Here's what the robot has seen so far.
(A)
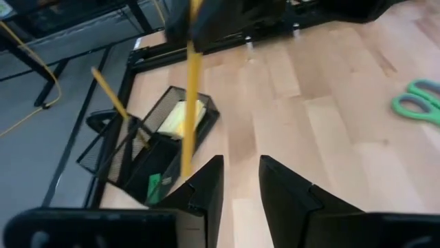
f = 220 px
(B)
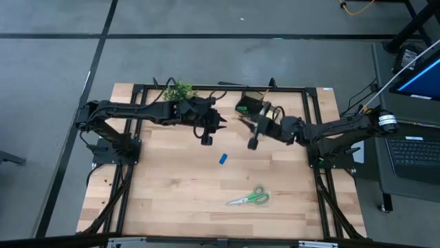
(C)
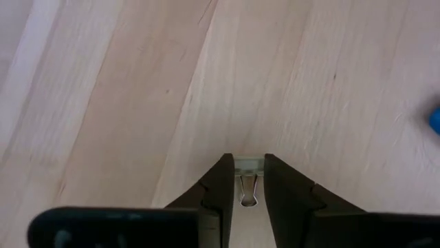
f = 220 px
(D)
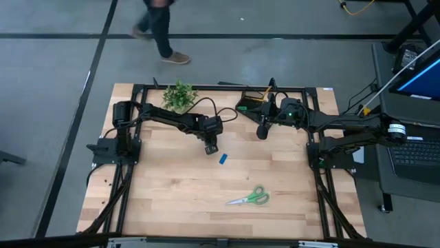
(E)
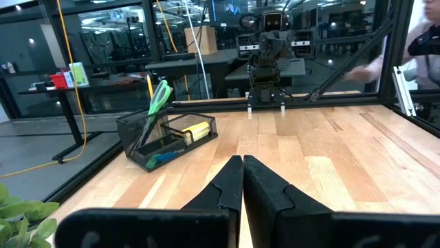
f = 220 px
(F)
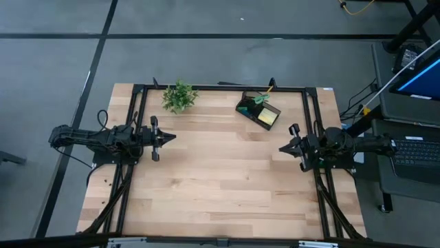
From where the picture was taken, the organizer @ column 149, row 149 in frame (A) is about 39 centimetres away.
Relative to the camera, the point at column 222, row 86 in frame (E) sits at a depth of 109 centimetres.
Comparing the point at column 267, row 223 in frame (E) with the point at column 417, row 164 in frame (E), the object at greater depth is the point at column 417, row 164 in frame (E).
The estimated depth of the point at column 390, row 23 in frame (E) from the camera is 59 centimetres.
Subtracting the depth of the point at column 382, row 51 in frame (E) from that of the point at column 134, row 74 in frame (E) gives 166 centimetres.
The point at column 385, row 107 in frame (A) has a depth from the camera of 34 centimetres.
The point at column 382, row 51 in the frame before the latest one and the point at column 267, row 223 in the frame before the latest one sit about 78 centimetres from each other.
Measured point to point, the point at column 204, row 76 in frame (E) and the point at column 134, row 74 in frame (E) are 150 centimetres apart.
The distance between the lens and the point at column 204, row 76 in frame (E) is 109 centimetres.
